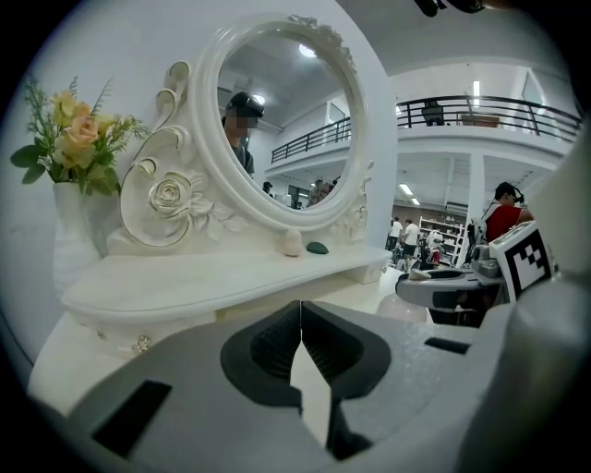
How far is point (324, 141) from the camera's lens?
346.9 cm

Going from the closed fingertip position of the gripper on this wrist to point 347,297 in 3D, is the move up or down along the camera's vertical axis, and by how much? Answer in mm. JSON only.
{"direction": "down", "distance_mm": 101}

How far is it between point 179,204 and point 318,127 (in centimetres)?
456.5

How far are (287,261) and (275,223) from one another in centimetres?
7.9

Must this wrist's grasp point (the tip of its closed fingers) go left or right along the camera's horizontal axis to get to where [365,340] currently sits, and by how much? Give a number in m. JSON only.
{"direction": "right", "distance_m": 0.023}

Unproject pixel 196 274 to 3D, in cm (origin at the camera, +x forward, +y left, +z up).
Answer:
(15.4, 13.1, -5.3)

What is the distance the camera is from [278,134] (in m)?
4.70

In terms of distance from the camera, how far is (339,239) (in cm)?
43.3

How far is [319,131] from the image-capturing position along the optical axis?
3.54 meters

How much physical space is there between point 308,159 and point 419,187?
3.27 metres

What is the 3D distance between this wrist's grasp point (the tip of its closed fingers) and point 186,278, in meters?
0.15

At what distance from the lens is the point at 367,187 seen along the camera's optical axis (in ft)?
1.61

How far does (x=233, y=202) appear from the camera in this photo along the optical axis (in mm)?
225

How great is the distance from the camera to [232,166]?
0.20 metres

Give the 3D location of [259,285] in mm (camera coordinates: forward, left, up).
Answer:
(161, 45, -63)

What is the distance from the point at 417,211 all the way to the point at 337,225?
4795 millimetres

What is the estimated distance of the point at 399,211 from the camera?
3.92m

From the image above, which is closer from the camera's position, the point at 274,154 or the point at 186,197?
the point at 186,197

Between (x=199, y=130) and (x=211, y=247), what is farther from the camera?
(x=211, y=247)

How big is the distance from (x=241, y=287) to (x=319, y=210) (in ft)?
0.89

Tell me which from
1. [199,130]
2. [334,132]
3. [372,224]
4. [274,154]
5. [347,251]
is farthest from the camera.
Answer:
[274,154]

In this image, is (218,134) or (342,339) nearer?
(342,339)

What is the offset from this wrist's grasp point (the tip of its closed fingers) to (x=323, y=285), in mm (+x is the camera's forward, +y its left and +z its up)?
(242, -62, -84)

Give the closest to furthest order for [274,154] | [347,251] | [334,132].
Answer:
[347,251], [334,132], [274,154]

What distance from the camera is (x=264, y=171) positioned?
4917 mm

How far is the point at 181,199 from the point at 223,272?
121 mm

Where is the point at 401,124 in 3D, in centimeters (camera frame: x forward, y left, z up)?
(202.5, -215.1, 227.3)
